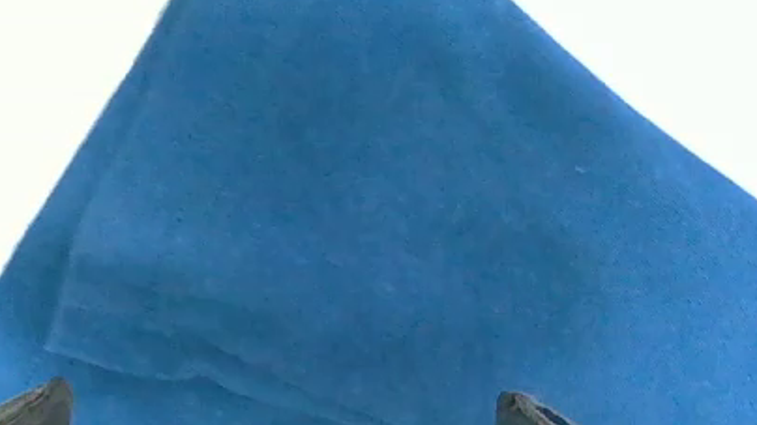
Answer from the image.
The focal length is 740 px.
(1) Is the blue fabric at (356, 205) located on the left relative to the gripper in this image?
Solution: No.
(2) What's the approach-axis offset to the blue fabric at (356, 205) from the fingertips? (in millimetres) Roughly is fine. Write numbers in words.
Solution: Fifty-one millimetres.
